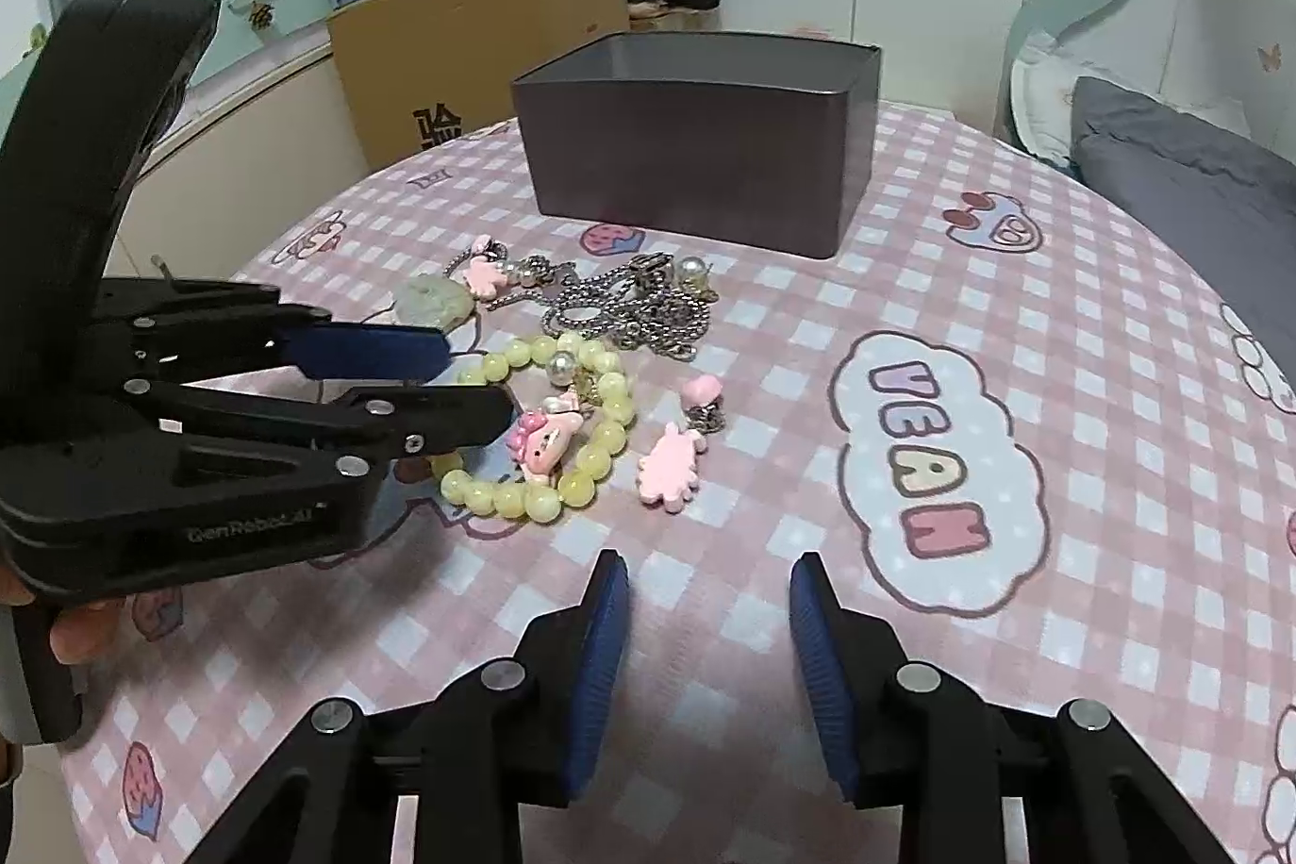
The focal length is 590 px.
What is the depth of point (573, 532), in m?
0.14
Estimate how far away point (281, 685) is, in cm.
11.2
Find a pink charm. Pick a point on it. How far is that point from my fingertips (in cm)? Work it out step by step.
Where the fingertips would meet: pixel (708, 585), depth ≈ 12.9 cm
Pink charm: pixel (668, 474), depth ≈ 14.7 cm
Forward = object depth - fingertip depth = 14.7 - 12.9 = 1.8 cm
Right of the fingertips ≈ -1.0 cm
Down from the fingertips ≈ -2.4 cm
Distance = √(forward² + right² + down²) = √(1.8² + (-1.0)² + (-2.4)²) = 3.2 cm
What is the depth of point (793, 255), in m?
0.22
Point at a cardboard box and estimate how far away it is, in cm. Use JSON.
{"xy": [432, 53], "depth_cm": 69.3}
